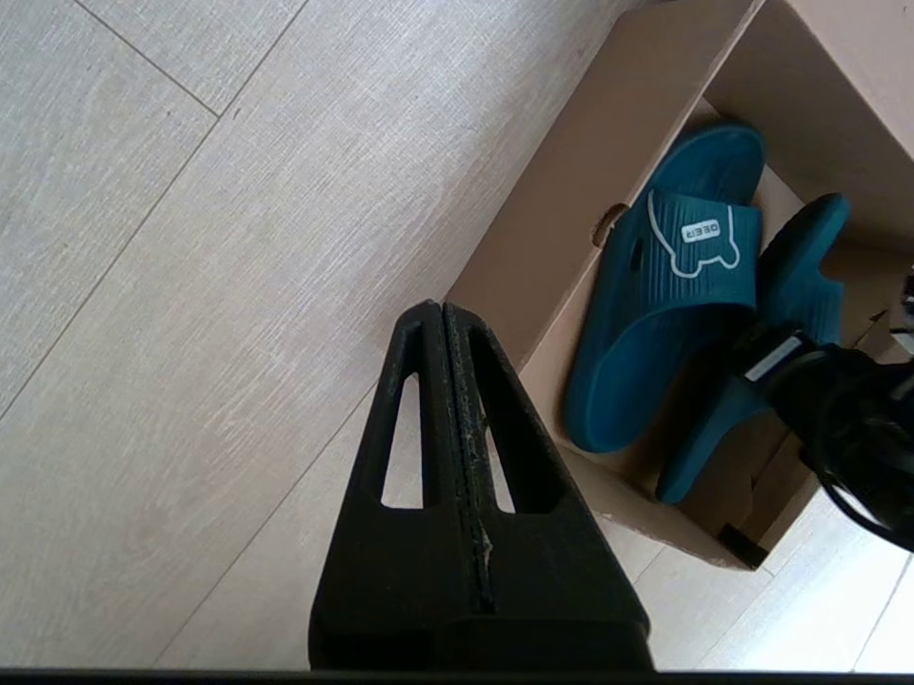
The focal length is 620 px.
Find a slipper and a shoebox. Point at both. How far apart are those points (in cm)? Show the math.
Slipper: at (672, 298), depth ~ 43.6 cm
Shoebox: at (702, 60), depth ~ 35.1 cm
Offset in the image plane ~ 13.1 cm
Depth offset = 43.6 - 35.1 = 8.5 cm
Total distance = sqrt(offset in the image plane**2 + depth offset**2) = sqrt(13.1**2 + 8.5**2) = 15.6 cm
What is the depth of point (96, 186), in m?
0.349
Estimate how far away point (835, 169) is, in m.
0.452
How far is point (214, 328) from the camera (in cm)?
39.7
